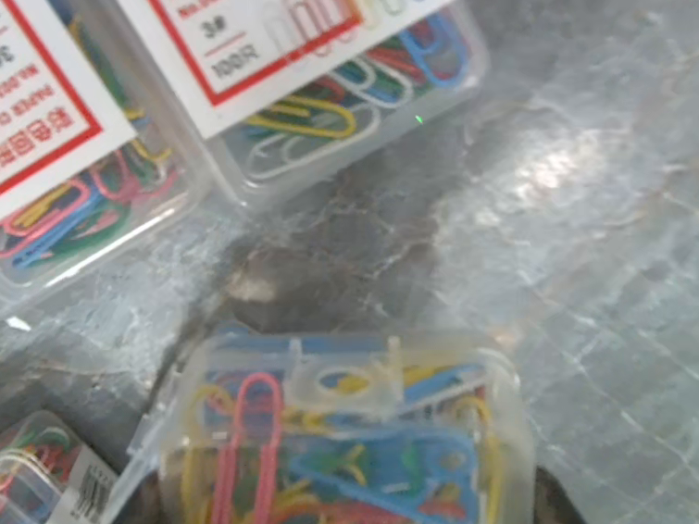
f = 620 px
> How far back from the point at [559, 497] is the point at [697, 457] along the optical axis? Measure in m. Use a full sentence.
The extra depth of the point at [697, 457] over the point at [559, 497] is 0.095 meters.
> In this picture, how far from the camera is the point at [596, 280]? Measure in m. Use a full sentence.
The camera depth at the point at [596, 280] is 0.147 meters.
> Quick one: depth of the point at [496, 159]? Measure in m. Use a full sentence.
From where the picture was taken, the point at [496, 159] is about 0.133 meters away.
> Checking: how far is the point at [483, 32] from my camera right now? Measure in m. Use a full sentence.
The z-distance from the camera to the point at [483, 32] is 0.119 meters.
